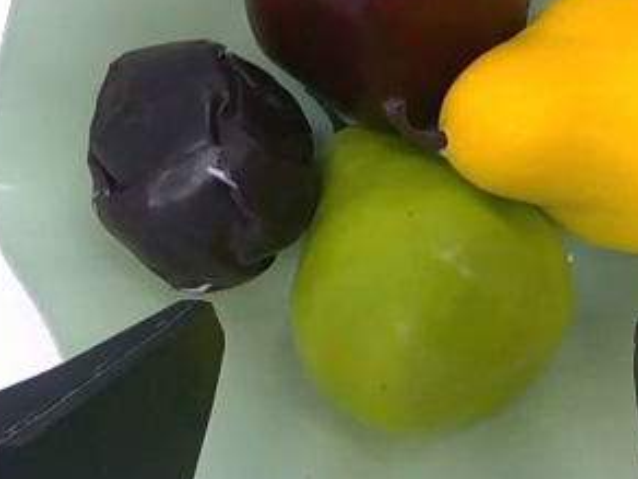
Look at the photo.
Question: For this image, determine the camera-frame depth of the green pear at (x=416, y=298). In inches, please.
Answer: About 7.8 inches

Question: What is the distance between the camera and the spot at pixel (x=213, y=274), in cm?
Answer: About 21.2 centimeters

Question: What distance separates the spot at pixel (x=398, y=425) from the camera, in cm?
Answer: About 21.1 centimeters

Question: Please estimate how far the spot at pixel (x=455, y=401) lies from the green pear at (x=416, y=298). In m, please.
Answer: About 0.030 meters

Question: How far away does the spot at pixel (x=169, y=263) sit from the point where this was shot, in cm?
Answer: About 20.7 centimeters

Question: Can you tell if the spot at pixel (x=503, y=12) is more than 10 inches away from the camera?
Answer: No

